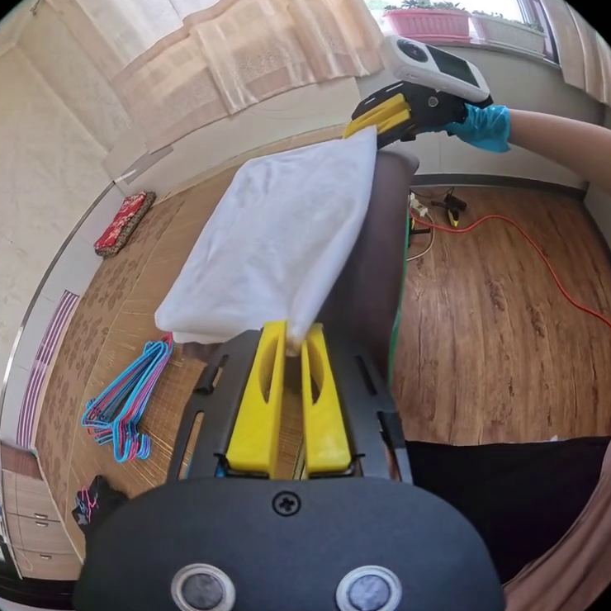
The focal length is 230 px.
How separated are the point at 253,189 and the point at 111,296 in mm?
1269

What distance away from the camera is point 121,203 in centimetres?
165.9

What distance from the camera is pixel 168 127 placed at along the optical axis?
45.14 inches

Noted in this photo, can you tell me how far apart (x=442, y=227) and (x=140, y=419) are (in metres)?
1.692

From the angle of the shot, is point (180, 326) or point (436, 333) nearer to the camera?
point (180, 326)

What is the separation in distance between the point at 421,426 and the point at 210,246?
975 millimetres

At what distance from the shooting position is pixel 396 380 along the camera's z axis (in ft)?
3.095

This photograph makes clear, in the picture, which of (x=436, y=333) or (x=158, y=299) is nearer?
(x=158, y=299)

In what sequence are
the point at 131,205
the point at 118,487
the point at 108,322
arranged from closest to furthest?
the point at 118,487
the point at 108,322
the point at 131,205

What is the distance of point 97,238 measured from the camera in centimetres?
150.0

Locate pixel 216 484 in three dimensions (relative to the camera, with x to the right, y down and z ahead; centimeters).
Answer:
(-2.2, 4.4, 4.5)

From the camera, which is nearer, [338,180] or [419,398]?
[338,180]

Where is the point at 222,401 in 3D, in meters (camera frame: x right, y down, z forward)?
(-0.029, 0.033, 0.074)

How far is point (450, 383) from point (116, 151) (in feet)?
9.042

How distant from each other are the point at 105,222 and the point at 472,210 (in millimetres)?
2859

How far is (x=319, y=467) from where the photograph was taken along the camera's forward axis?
0.057m

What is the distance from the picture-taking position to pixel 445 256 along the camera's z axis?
1156 mm

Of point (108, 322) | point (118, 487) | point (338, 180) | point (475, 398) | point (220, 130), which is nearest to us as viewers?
point (338, 180)

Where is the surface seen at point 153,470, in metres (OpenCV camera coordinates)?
(-0.402, 0.432, 0.445)

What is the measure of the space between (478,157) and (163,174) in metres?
2.262

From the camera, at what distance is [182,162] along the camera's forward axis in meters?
1.371

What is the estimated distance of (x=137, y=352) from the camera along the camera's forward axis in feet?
2.344

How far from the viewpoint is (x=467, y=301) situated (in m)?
0.999
